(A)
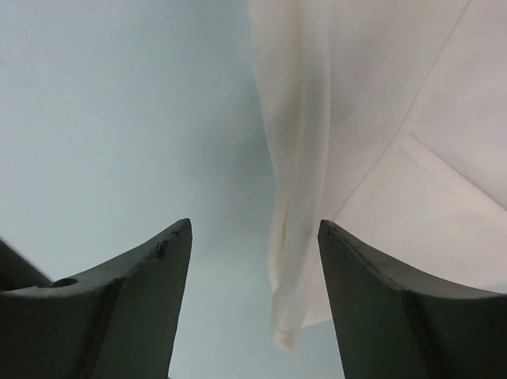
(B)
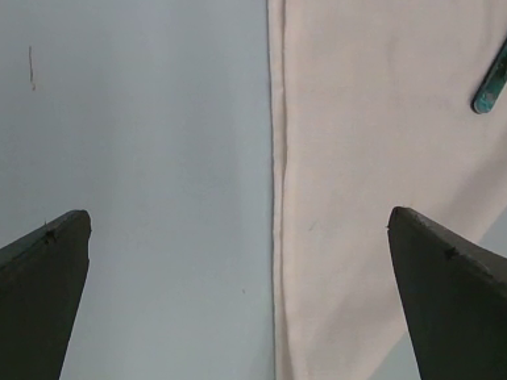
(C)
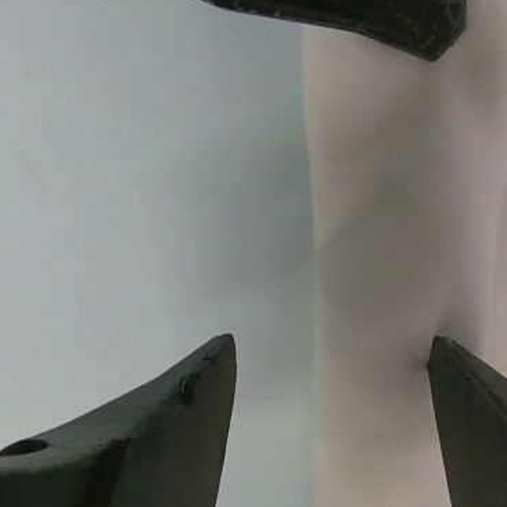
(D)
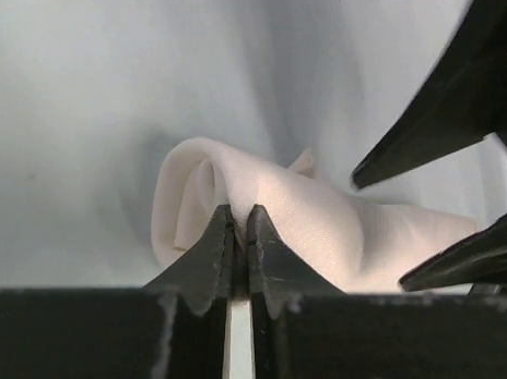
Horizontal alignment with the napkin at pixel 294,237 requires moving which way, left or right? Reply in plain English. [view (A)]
With respect to the fingers, the napkin at pixel 294,237 is located on the right.

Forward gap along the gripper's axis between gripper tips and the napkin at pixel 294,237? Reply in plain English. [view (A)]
Ignoring sideways offset, the napkin at pixel 294,237 is ahead of the fingertips along the tool axis by 2.0 cm.

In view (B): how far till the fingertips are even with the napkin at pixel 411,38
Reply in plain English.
The forward offset of the napkin at pixel 411,38 from the gripper's fingertips along the approach axis is 20.3 cm.

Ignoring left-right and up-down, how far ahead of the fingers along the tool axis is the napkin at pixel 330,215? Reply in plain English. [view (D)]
Along the tool axis, the napkin at pixel 330,215 sits beyond the tool tip by 2.4 cm.

